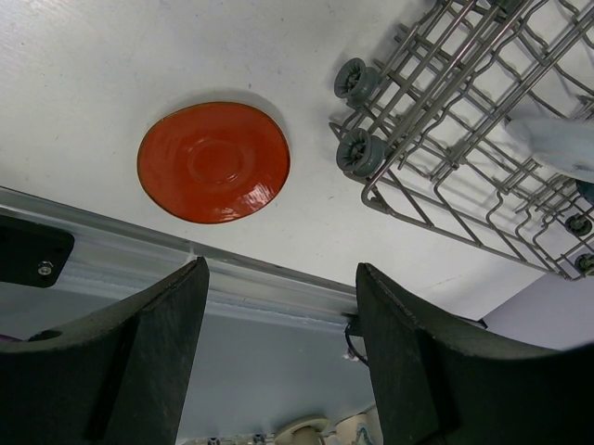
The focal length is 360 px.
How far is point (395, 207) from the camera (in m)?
0.42
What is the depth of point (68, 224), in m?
0.31
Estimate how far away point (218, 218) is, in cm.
33.2
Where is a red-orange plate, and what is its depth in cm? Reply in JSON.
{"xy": [213, 159], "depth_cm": 29.8}
